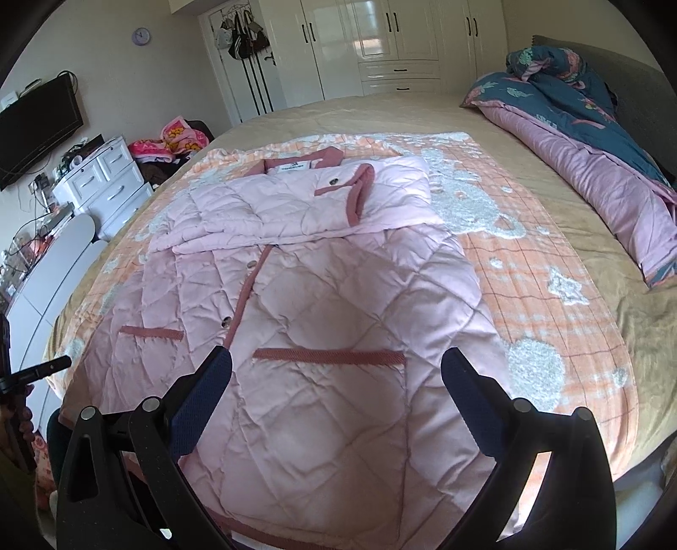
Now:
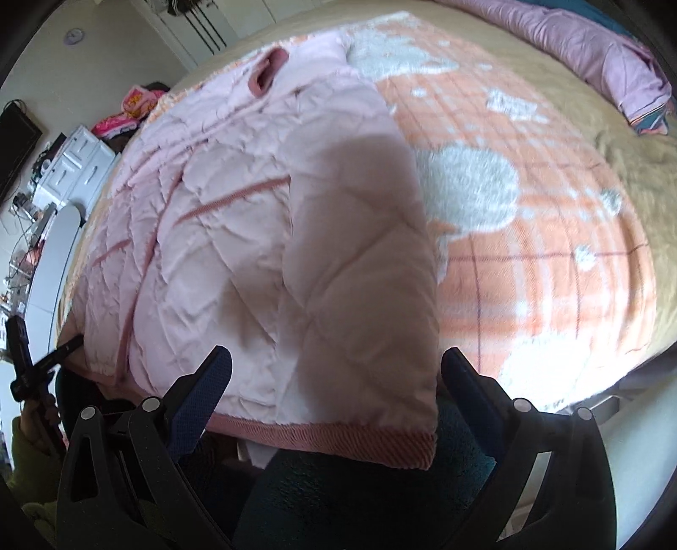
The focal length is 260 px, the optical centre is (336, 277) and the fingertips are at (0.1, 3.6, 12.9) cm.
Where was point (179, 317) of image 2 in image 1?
[285, 468]
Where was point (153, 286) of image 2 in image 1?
[232, 417]
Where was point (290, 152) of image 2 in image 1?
[407, 330]
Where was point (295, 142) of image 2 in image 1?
[411, 320]
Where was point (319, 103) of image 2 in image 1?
[418, 262]
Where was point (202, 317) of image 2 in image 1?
[315, 474]
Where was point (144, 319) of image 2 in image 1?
[223, 450]
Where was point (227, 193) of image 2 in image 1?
[331, 348]
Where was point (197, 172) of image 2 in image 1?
[280, 295]
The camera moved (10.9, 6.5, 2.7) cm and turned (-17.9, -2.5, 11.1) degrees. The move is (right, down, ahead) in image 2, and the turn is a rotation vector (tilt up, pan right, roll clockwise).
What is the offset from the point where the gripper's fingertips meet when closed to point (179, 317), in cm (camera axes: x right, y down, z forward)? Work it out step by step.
Match in image 1: (285, 468)
Lens distortion: too large to triangulate
Depth ≈ 16.7 cm
Right of the camera ≈ -11.7 cm
Down from the camera ≈ 2.9 cm
Offset = (right, down, depth) - fingertips = (-11.7, 2.9, 16.7) - (0.1, 3.6, 12.9) = (-11.8, -0.7, 3.8) cm
Between the fingers? no
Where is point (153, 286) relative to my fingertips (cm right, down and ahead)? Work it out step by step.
Match in image 1: (232, 417)
Lens distortion: too large to triangulate
Depth ≈ 20.0 cm
Right of the camera ≈ -17.2 cm
Down from the camera ≈ 0.8 cm
Offset = (right, down, depth) - fingertips = (-17.2, 0.8, 20.0) - (0.1, 3.6, 12.9) = (-17.3, -2.8, 7.1) cm
Between the fingers? no
